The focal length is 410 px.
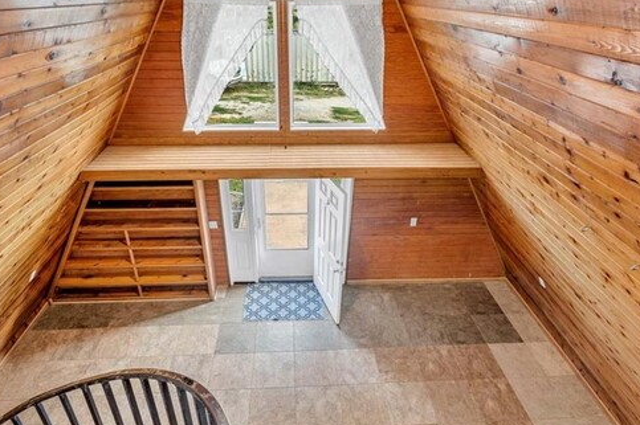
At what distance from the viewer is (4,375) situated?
11.9 feet

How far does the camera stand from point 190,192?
4084 millimetres

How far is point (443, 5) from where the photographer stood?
7.46 feet

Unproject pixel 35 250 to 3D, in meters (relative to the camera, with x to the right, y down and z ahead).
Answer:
(-2.39, 0.32, 3.35)

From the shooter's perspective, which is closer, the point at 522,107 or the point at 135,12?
the point at 522,107

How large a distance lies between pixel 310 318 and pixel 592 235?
9.57ft

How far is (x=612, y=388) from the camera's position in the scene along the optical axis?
3.25 meters

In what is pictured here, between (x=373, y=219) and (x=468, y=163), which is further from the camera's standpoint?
(x=373, y=219)

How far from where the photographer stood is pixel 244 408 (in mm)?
3445

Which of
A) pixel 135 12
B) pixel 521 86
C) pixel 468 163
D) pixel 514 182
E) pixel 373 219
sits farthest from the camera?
pixel 373 219

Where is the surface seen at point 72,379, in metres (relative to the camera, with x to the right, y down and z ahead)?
(-2.24, 1.50, 3.67)

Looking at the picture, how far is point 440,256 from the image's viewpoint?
4850 millimetres

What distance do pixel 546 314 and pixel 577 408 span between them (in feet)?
2.84

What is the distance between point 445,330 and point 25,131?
398 cm

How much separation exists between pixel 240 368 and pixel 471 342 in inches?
89.6

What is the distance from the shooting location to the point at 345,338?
164 inches

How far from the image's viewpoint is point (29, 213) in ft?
8.76

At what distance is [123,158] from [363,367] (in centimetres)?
288

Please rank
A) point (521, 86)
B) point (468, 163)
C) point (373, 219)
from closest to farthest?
point (521, 86)
point (468, 163)
point (373, 219)

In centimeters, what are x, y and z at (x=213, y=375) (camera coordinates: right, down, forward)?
(-97, 147, 374)

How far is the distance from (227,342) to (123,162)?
2.00 metres

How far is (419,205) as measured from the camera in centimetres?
448

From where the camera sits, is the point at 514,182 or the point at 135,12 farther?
the point at 514,182
